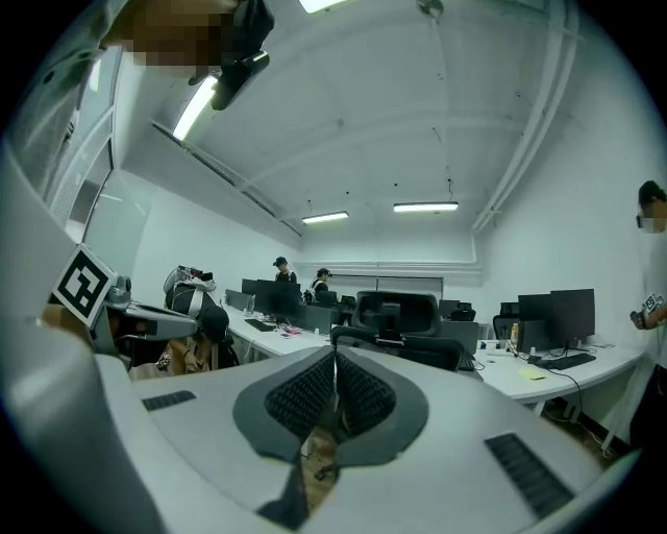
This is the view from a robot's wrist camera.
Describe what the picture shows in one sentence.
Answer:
A fisheye view of a white-walled office with desks, computer monitors, black chairs and several people in dark caps, with a gripper's jaws in the foreground.
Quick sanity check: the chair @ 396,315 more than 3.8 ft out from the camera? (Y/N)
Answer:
N
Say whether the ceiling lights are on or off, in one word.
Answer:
On
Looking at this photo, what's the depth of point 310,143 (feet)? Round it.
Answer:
About 8 ft.
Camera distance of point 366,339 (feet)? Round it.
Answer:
2 ft from the camera.
